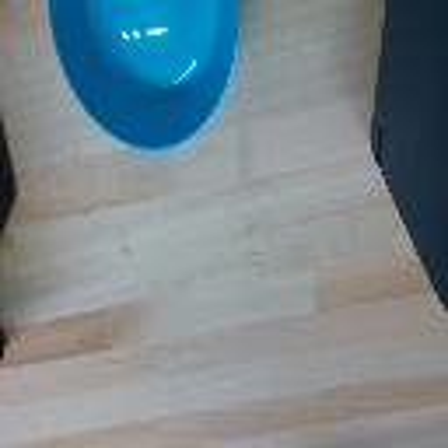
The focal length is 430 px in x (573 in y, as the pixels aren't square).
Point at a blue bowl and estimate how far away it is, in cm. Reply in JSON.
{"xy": [152, 75], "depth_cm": 32.9}
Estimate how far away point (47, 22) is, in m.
0.314
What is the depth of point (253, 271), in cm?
38.7
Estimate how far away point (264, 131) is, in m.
0.349
